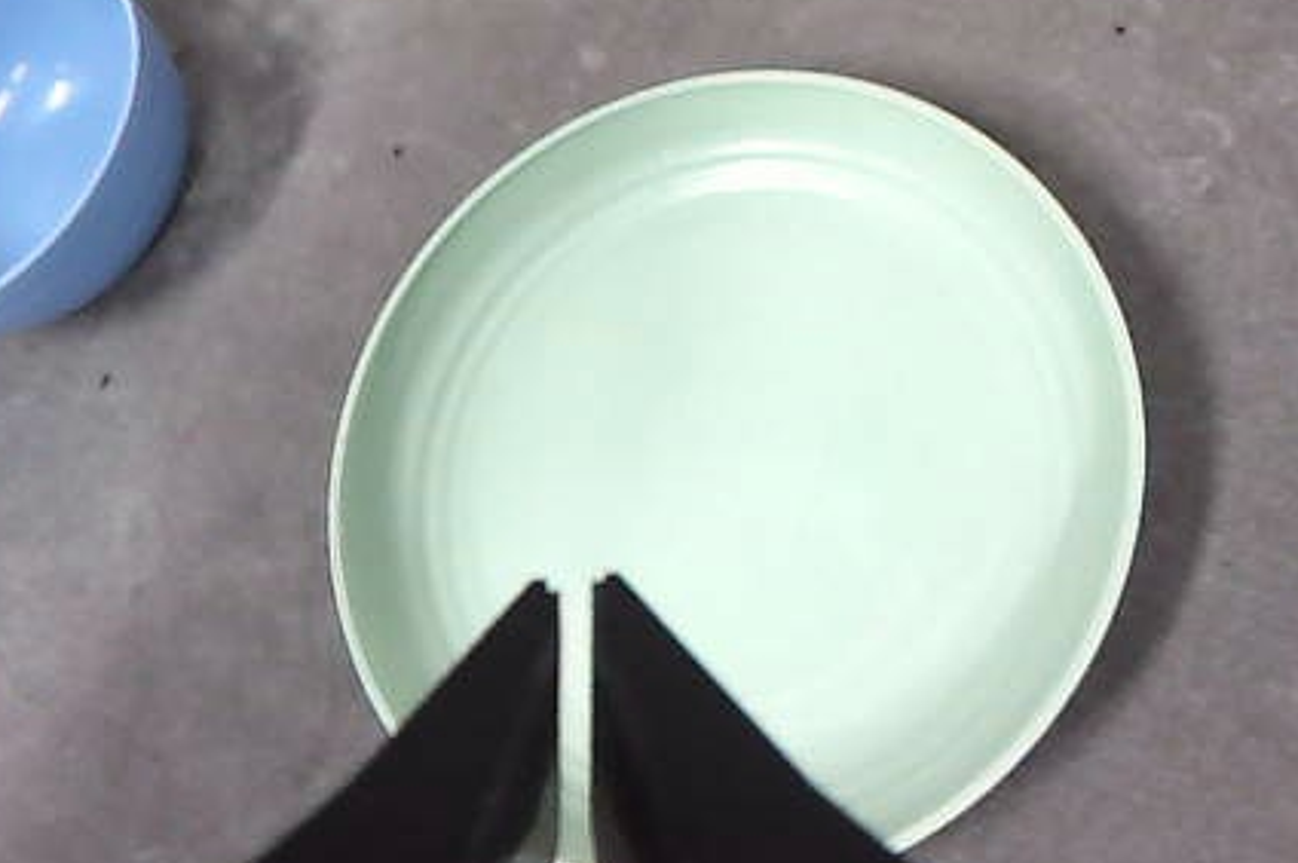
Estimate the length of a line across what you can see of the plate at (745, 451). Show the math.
Real size ≈ 19.6 cm
Opposite edges: (328, 514), (1143, 425)
Apparent size = √((1143 − 328)² + (514 − 425)²) = 820 px
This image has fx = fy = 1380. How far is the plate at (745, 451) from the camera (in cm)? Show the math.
Distance = focal length × real size / apparent size = 1380 × 19.6 / 820 = 33.0 cm
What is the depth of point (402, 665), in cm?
34.0
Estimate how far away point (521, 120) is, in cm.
41.7
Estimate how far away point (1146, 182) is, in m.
0.33
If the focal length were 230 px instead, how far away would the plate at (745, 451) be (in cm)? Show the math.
Distance = focal length × real size / apparent size = 230 × 19.6 / 820 = 5.5 cm
